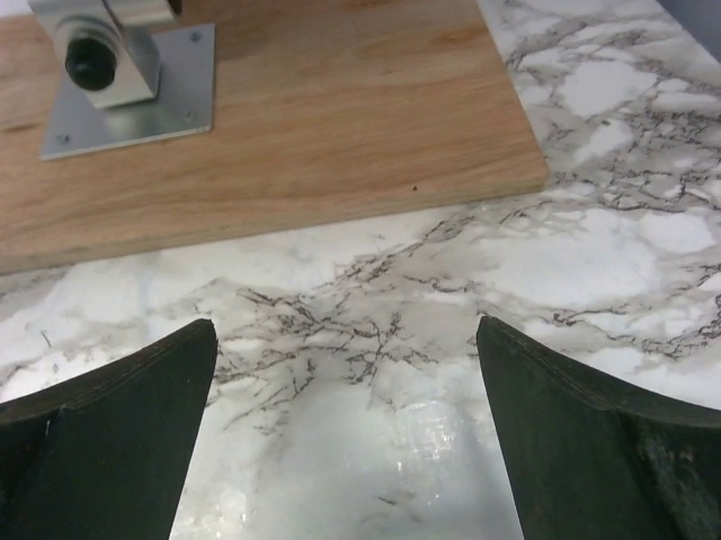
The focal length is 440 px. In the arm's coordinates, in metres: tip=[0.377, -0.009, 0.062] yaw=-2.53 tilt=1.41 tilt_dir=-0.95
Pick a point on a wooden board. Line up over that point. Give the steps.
Wooden board: at (338, 113)
Where the gripper would land: (360, 374)
Error right in the picture ≈ -0.009 m
Error up in the picture ≈ 0.146 m
Picture right, in the arm's axes = (cos(yaw), sin(yaw)) = (cos(-2.53), sin(-2.53)) = (-0.819, -0.574)
Picture up, in the arm's axes = (-sin(yaw), cos(yaw)) = (0.574, -0.819)
Move = error right · picture right + error up · picture up = -0.009 · (-0.819, -0.574) + 0.146 · (0.574, -0.819) = (0.091, -0.114) m
Goal = tip + move = (0.377, -0.009) + (0.091, -0.114) = (0.468, -0.123) m
Length of the move = √(0.091² + (-0.114)²) = 0.146 m
Lined up before the move (within 0.02 m)? 0.146 ≥ 0.02, so no
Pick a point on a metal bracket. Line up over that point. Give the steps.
Metal bracket: at (113, 68)
Where the gripper would land: (360, 374)
Error right in the picture ≈ -0.121 m
Error up in the picture ≈ 0.148 m
Picture right, in the arm's axes = (cos(yaw), sin(yaw)) = (cos(-2.53), sin(-2.53)) = (-0.819, -0.574)
Picture up, in the arm's axes = (-sin(yaw), cos(yaw)) = (0.574, -0.819)
Move = error right · picture right + error up · picture up = -0.121 · (-0.819, -0.574) + 0.148 · (0.574, -0.819) = (0.184, -0.052) m
Goal = tip + move = (0.377, -0.009) + (0.184, -0.052) = (0.561, -0.061) m
Length of the move = √(0.184² + (-0.052)²) = 0.191 m
Lined up before the move (within 0.02 m)? 0.191 ≥ 0.02, so no
